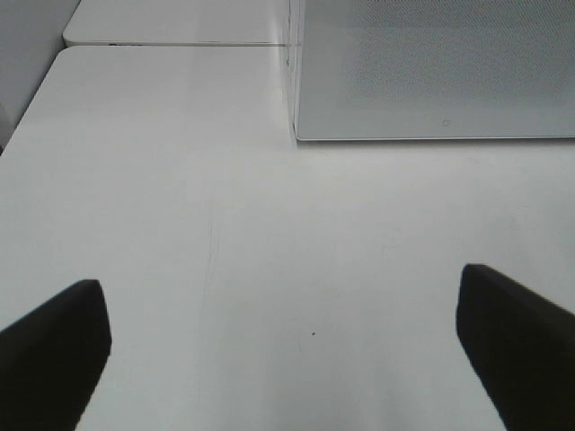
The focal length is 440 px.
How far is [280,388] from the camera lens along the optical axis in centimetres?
34.8

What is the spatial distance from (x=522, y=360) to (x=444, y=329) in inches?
12.34

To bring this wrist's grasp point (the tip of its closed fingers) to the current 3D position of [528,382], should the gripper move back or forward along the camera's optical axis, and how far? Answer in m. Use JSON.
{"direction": "back", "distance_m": 0.028}

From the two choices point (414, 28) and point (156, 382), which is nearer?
point (156, 382)

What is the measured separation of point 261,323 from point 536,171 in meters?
0.37

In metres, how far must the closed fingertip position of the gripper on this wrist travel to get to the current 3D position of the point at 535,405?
0.06

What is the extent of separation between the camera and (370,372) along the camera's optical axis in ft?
1.18

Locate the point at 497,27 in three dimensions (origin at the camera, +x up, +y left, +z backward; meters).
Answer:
(0.162, -0.202, -0.429)

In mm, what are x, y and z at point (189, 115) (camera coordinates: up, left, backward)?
(107, 128, -587)

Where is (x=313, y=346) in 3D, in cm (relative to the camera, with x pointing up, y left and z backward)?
(-12.6, -2.3, -37.3)

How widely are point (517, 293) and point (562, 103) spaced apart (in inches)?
19.39

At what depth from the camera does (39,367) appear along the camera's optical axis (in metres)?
0.09

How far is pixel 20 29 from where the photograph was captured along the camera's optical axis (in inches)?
23.45

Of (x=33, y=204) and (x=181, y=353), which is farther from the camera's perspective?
(x=33, y=204)

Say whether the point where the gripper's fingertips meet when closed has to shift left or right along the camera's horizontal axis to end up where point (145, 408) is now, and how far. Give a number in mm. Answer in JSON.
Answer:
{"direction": "left", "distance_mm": 105}

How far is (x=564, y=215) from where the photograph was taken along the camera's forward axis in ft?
1.56

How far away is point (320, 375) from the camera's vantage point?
1.167ft

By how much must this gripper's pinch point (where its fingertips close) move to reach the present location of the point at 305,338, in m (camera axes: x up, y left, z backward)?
(-0.090, -0.017, -0.256)

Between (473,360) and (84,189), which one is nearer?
(473,360)

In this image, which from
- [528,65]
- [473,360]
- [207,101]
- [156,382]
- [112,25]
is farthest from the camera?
[112,25]

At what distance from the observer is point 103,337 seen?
11.8cm

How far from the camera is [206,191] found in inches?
19.43

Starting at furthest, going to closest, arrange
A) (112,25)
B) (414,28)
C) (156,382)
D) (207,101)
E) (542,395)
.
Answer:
(112,25)
(207,101)
(414,28)
(156,382)
(542,395)

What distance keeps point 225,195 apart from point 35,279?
0.20 metres

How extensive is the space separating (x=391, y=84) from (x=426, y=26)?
67mm

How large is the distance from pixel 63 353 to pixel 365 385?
299 mm

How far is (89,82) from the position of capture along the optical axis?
637 mm
